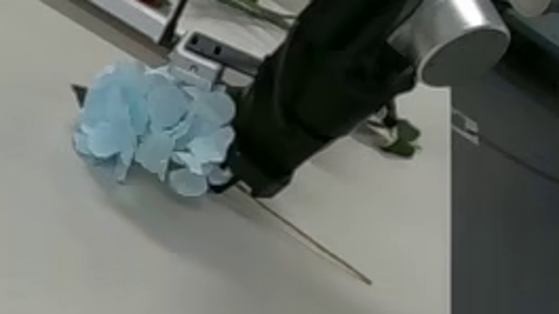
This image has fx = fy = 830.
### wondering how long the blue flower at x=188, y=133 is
12.7cm, roughly.

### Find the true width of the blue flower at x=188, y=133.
It's about 8.3cm across.

